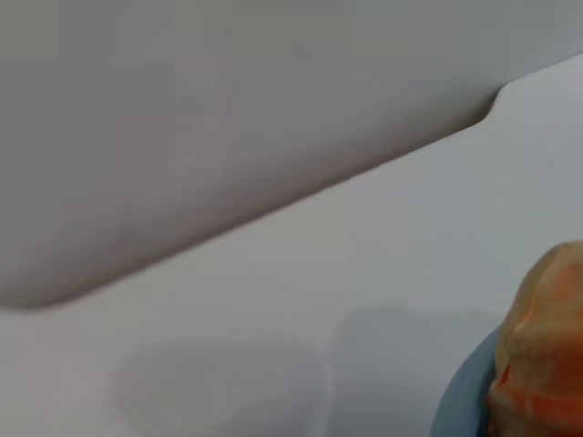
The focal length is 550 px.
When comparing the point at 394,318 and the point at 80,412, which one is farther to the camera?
the point at 394,318

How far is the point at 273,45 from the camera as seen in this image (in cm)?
27.5

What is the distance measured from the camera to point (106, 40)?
22.7cm

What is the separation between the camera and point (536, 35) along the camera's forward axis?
0.399 m

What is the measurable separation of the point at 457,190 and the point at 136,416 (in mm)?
237

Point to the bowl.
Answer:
(464, 402)

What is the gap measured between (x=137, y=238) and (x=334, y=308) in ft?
0.407

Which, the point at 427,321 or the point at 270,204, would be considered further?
the point at 270,204

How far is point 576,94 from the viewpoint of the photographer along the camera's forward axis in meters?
0.430

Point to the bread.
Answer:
(544, 358)

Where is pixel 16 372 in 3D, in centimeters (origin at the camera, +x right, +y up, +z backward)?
(-13.2, -7.5, -27.5)

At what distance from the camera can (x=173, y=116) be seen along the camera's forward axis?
0.276 meters

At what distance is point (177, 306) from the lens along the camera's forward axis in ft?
0.990

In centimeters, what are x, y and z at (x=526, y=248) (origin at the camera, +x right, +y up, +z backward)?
(14.6, -1.7, -33.9)

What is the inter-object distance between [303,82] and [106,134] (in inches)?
4.33

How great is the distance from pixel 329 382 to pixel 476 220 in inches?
5.73

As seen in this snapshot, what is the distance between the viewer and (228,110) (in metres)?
0.293

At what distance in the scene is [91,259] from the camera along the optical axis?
32.4 centimetres

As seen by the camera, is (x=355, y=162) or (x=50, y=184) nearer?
(x=50, y=184)
